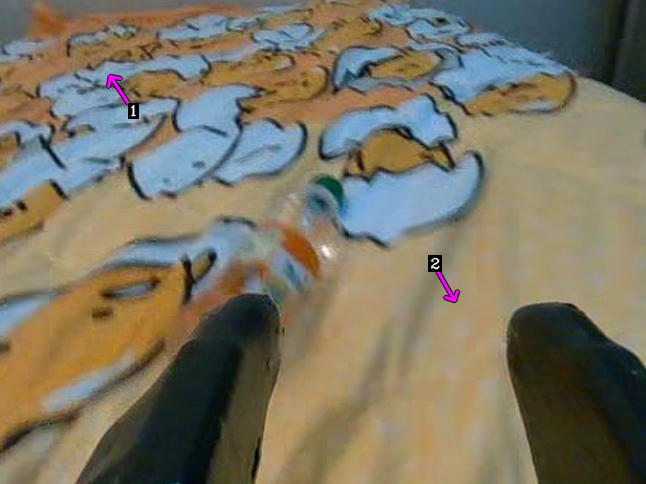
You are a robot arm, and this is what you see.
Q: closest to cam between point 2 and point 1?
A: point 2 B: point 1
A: A
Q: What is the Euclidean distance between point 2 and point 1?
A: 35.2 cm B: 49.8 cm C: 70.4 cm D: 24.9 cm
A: C
